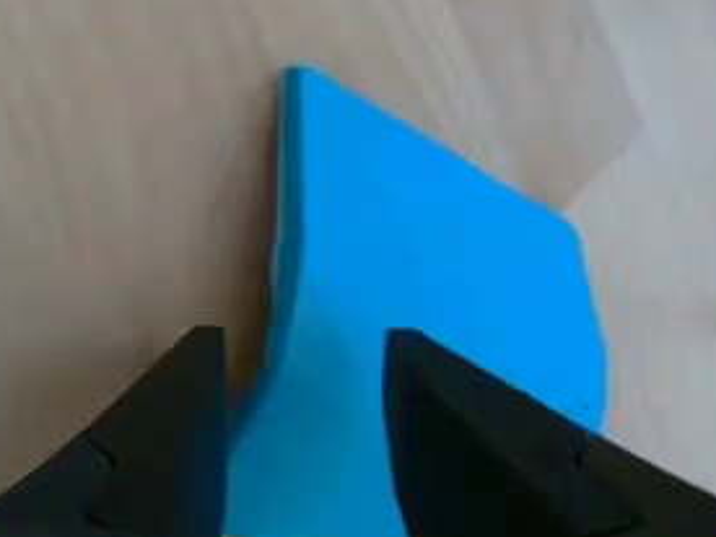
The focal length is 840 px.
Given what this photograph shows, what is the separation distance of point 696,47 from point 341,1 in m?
0.126

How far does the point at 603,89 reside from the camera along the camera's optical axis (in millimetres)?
199

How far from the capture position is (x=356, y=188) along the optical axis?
0.132 m

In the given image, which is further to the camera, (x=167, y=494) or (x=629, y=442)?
(x=629, y=442)

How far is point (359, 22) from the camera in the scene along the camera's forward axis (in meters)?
0.147

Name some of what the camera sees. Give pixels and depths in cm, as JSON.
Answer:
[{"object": "bright blue square notepad", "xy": [437, 302], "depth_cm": 14.2}]

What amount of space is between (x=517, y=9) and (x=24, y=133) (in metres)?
0.114

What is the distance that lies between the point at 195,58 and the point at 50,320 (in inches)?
1.79

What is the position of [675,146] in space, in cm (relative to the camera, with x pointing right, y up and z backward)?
(7.7, 3.1, -22.0)

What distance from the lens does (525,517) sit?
2.75 inches

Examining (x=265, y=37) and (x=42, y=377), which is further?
(x=265, y=37)

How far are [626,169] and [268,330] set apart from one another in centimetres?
11.5

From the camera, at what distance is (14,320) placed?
0.102m

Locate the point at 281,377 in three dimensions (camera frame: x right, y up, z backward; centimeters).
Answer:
(-1.1, -1.5, -11.8)

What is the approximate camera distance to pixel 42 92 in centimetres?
10.6

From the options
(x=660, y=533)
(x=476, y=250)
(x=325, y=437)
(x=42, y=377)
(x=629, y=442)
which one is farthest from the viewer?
(x=629, y=442)

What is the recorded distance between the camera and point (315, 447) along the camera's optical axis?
0.124m

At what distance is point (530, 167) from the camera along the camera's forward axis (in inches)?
7.05
